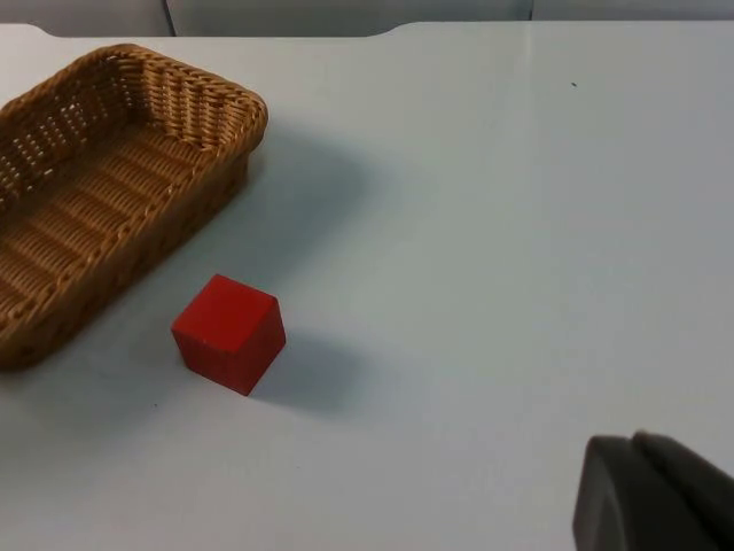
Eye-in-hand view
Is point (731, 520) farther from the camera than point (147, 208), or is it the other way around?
point (147, 208)
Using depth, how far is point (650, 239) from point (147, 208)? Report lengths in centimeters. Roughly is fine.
38
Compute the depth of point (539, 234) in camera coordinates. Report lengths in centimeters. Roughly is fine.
55
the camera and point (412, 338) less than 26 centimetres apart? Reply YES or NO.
NO.
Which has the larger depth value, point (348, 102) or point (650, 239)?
point (348, 102)
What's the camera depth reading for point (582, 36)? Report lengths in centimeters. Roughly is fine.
74
